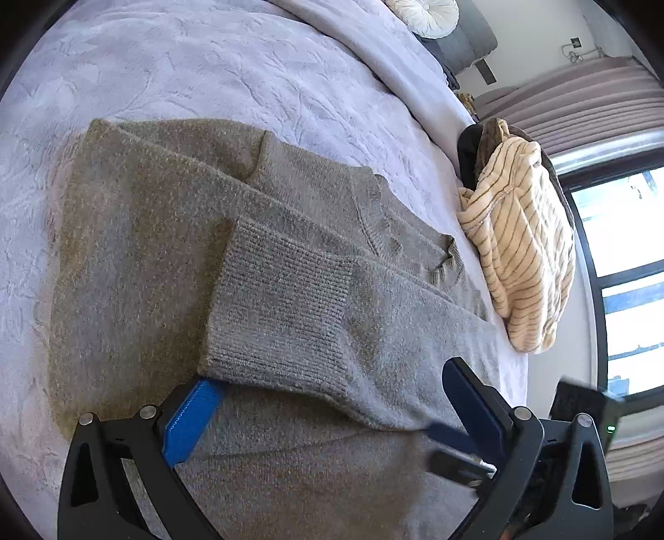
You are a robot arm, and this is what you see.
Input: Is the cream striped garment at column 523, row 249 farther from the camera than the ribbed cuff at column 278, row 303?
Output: yep
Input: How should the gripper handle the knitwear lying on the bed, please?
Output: Pinch gently, without stretching it
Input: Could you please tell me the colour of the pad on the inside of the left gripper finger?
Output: Bright blue
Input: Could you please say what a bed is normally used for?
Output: It is normally used for sleeping or resting.
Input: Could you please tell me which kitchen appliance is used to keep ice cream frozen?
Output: A freezer
